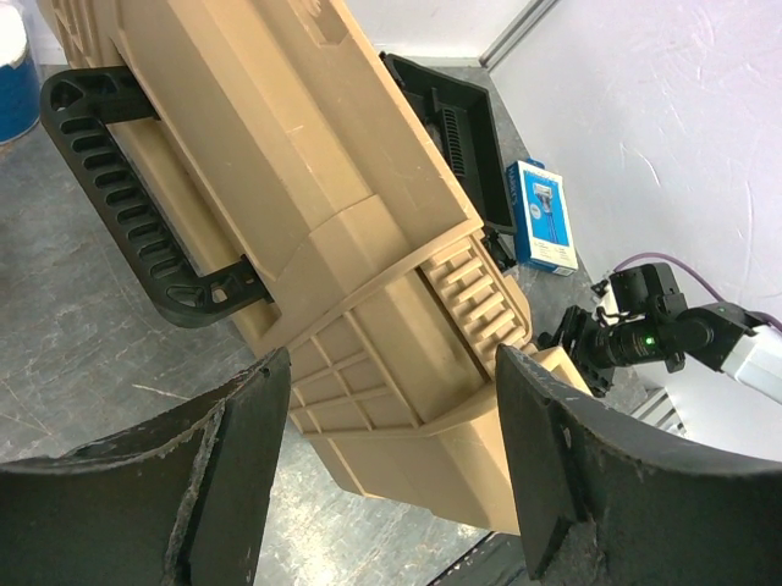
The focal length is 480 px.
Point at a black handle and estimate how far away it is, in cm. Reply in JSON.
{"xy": [82, 100], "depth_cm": 22.7}
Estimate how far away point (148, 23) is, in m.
0.202
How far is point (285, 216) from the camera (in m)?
0.189
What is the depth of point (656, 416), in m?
0.858
